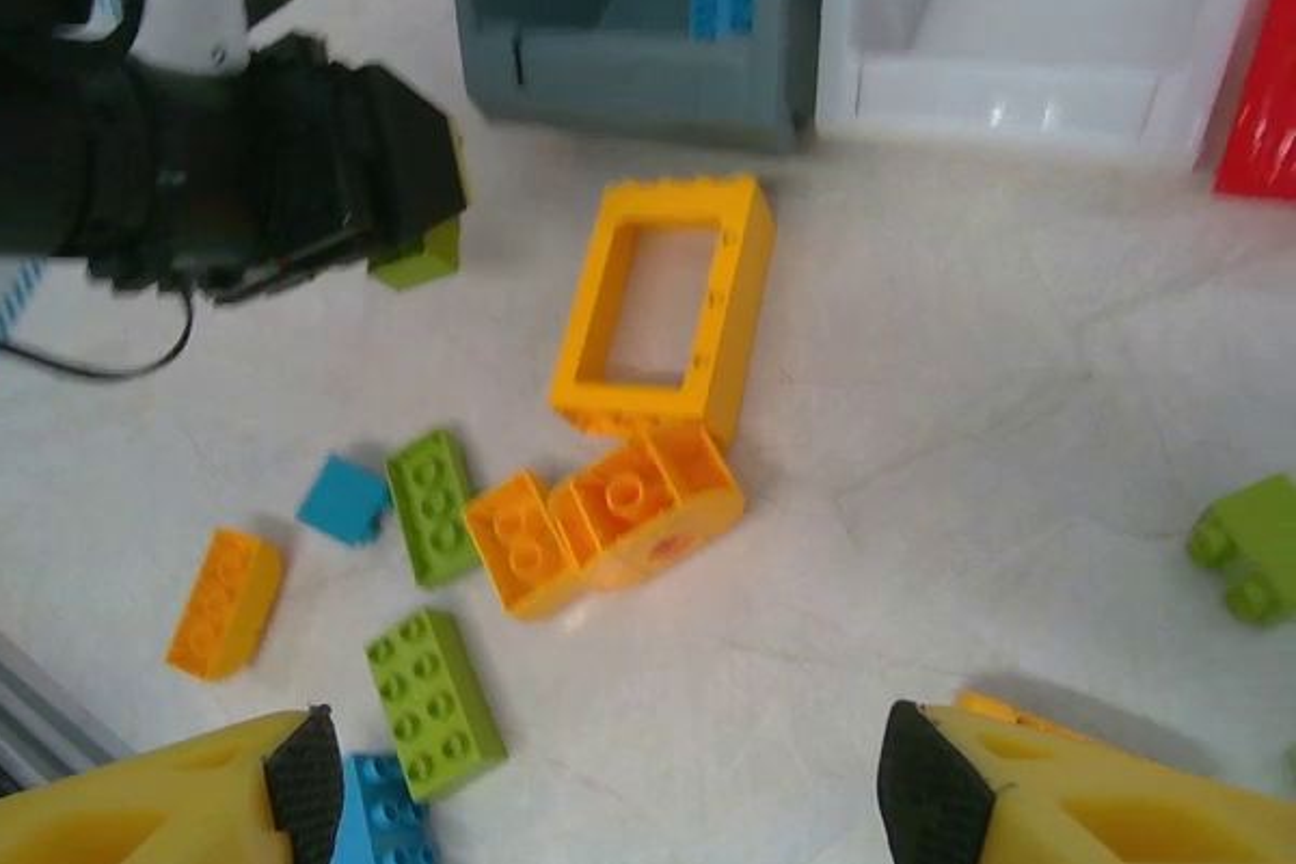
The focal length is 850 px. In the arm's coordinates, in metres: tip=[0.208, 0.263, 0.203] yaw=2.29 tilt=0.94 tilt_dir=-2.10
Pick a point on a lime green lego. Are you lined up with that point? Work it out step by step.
Lime green lego: at (448, 741)
Spot straight below the gripper: (868, 784)
Error right in the image ~ -0.140 m
Error up in the image ~ 0.016 m
Image right, in the arm's axes = (cos(yaw), sin(yaw)) = (cos(2.29), sin(2.29)) = (-0.659, 0.752)
Image up, in the arm's axes = (-sin(yaw), cos(yaw)) = (-0.752, -0.659)
Move = error right * image right + error up * image up = -0.140 * (-0.659, 0.752) + 0.016 * (-0.752, -0.659) = (0.080, -0.116) m
New position = tip + move = (0.208, 0.263) + (0.080, -0.116) = (0.288, 0.147) m
Length of the move = sqrt(0.080**2 + (-0.116)**2) = 0.141 m
Lined up (within 0.02 m)? 0.141 >= 0.02, so no
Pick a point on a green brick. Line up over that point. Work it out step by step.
Green brick: at (428, 482)
Spot straight below the gripper: (868, 784)
Error right in the image ~ -0.161 m
Error up in the image ~ 0.120 m
Image right, in the arm's axes = (cos(yaw), sin(yaw)) = (cos(2.29), sin(2.29)) = (-0.659, 0.752)
Image up, in the arm's axes = (-sin(yaw), cos(yaw)) = (-0.752, -0.659)
Move = error right * image right + error up * image up = -0.161 * (-0.659, 0.752) + 0.120 * (-0.752, -0.659) = (0.016, -0.200) m
New position = tip + move = (0.208, 0.263) + (0.016, -0.200) = (0.224, 0.063) m
Length of the move = sqrt(0.016**2 + (-0.200)**2) = 0.201 m
Lined up before the move (within 0.02 m)? 0.201 >= 0.02, so no
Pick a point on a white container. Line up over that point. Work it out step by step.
White container: at (1029, 29)
Spot straight below the gripper: (868, 784)
Error right in the image ~ 0.097 m
Error up in the image ~ 0.262 m
Image right, in the arm's axes = (cos(yaw), sin(yaw)) = (cos(2.29), sin(2.29)) = (-0.659, 0.752)
Image up, in the arm's axes = (-sin(yaw), cos(yaw)) = (-0.752, -0.659)
Move = error right * image right + error up * image up = 0.097 * (-0.659, 0.752) + 0.262 * (-0.752, -0.659) = (-0.261, -0.100) m
New position = tip + move = (0.208, 0.263) + (-0.261, -0.100) = (-0.053, 0.163) m
Length of the move = sqrt((-0.261)**2 + (-0.100)**2) = 0.280 m
Lined up before the move (within 0.02 m)? 0.280 >= 0.02, so no
